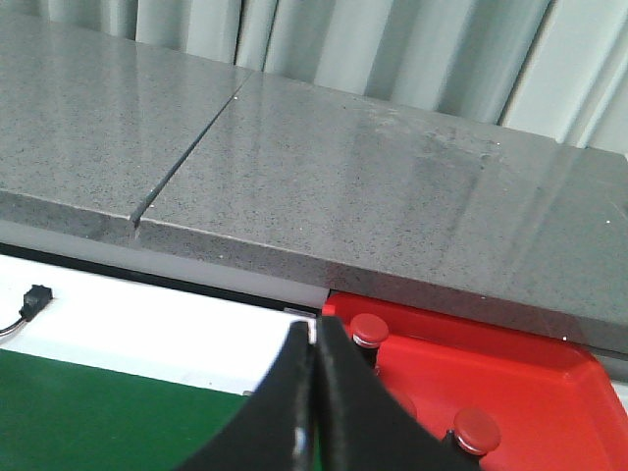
Query: After turning this image a quarter turn clockwise, is the small black plug at pixel (37, 296) below or above the red button at pixel (478, 434)? Format: JSON
Result: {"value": "above"}
Query: If the red button at pixel (478, 434) stays put and the small black plug at pixel (37, 296) is nudged so they separate, which way is the small black plug at pixel (37, 296) nudged, right or left, as the camera sees it? Format: JSON
Result: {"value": "left"}
